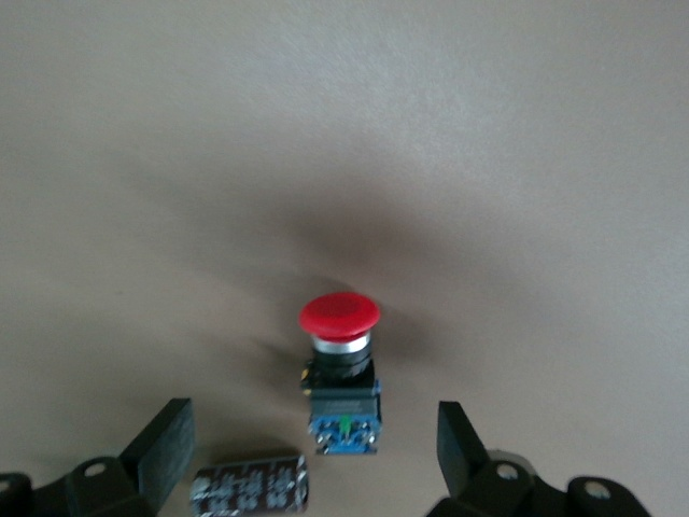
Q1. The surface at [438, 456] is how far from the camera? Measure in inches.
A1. The camera sees the surface at [438, 456] at a depth of 5.7 inches.

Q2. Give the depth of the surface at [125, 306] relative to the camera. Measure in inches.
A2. The surface at [125, 306] appears at a camera distance of 8.8 inches.

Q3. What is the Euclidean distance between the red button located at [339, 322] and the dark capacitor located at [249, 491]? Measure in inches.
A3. Straight-line distance, the red button located at [339, 322] to the dark capacitor located at [249, 491]: 4.5 inches.

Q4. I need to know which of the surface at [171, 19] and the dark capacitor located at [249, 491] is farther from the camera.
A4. Between the surface at [171, 19] and the dark capacitor located at [249, 491], the object deeper in the scene is the dark capacitor located at [249, 491].

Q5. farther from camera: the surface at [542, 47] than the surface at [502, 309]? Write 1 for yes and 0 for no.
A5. 0

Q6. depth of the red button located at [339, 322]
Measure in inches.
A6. The picture puts the red button located at [339, 322] at a depth of 7.7 inches.

